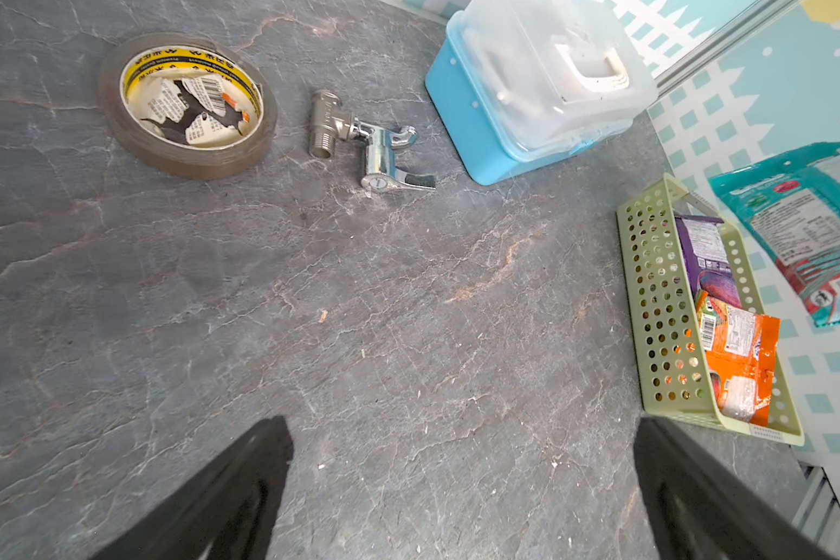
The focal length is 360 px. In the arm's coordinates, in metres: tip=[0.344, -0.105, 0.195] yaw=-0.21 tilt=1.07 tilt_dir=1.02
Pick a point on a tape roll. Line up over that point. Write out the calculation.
Tape roll: pixel (188, 104)
Where the gripper would land: (304, 447)
Offset right in the picture ≈ -0.121 m
Offset up in the picture ≈ 0.196 m
Picture right, in the arm's axes = (cos(yaw), sin(yaw)) = (cos(-0.21), sin(-0.21)) = (0.978, -0.208)
Picture up, in the arm's axes = (-sin(yaw), cos(yaw)) = (0.208, 0.978)
Move = offset right × picture right + offset up × picture up = -0.121 × (0.978, -0.208) + 0.196 × (0.208, 0.978) = (-0.078, 0.217) m
Goal = tip + move = (0.344, -0.105) + (-0.078, 0.217) = (0.266, 0.112) m
Length of the move = √((-0.078)² + 0.217²) = 0.231 m
Lined up before the move (within 0.02 m)? 0.231 ≥ 0.02, so no
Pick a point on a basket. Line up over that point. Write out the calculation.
Basket: pixel (669, 353)
Where the gripper would land: (304, 447)
Offset right in the picture ≈ 0.370 m
Offset up in the picture ≈ 0.088 m
Picture right, in the arm's axes = (cos(yaw), sin(yaw)) = (cos(-0.21), sin(-0.21)) = (0.978, -0.208)
Picture up, in the arm's axes = (-sin(yaw), cos(yaw)) = (0.208, 0.978)
Move = offset right × picture right + offset up × picture up = 0.370 × (0.978, -0.208) + 0.088 × (0.208, 0.978) = (0.380, 0.009) m
Goal = tip + move = (0.344, -0.105) + (0.380, 0.009) = (0.724, -0.096) m
Length of the move = √(0.380² + 0.009²) = 0.380 m
Lined up before the move (within 0.02 m)? 0.380 ≥ 0.02, so no
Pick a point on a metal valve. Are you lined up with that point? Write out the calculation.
Metal valve: pixel (333, 122)
Where the gripper would land: (304, 447)
Offset right in the picture ≈ -0.025 m, after correcting for the viewing angle (in raw pixels, the point is right of the landing spot)
Offset up in the picture ≈ 0.225 m
Picture right, in the arm's axes = (cos(yaw), sin(yaw)) = (cos(-0.21), sin(-0.21)) = (0.978, -0.208)
Picture up, in the arm's axes = (-sin(yaw), cos(yaw)) = (0.208, 0.978)
Move = offset right × picture right + offset up × picture up = -0.025 × (0.978, -0.208) + 0.225 × (0.208, 0.978) = (0.022, 0.225) m
Goal = tip + move = (0.344, -0.105) + (0.022, 0.225) = (0.366, 0.120) m
Length of the move = √(0.022² + 0.225²) = 0.226 m
Lined up (within 0.02 m)? 0.226 ≥ 0.02, so no
